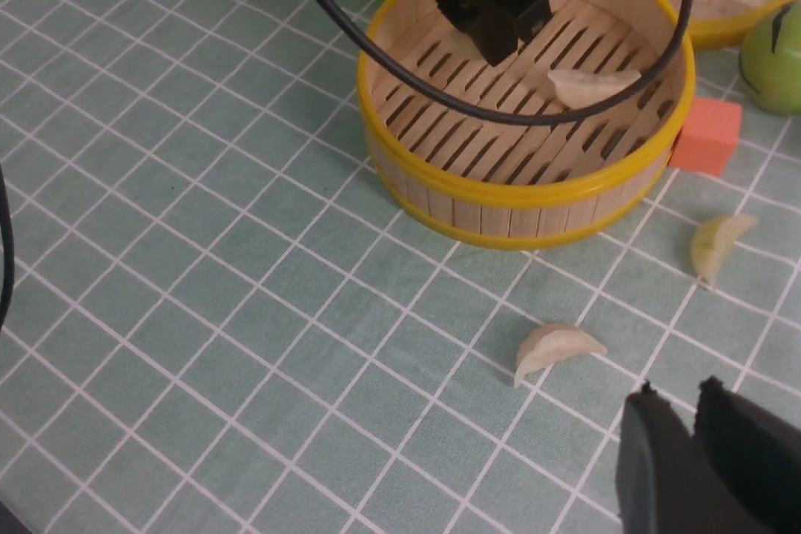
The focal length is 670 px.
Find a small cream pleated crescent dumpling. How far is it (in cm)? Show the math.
Position in the image: (556, 342)
Edges: (544, 325), (558, 362)
Span in the image = sqrt((558 - 544)^2 + (362 - 325)^2) = 40 px
True span: about 2.4 cm
Distance from the camera = focal length * true span / span in the image = 670 * 2.4 / 40 = 40.2 cm
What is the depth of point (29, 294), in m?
0.47
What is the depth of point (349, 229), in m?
0.47
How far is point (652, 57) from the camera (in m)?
0.49
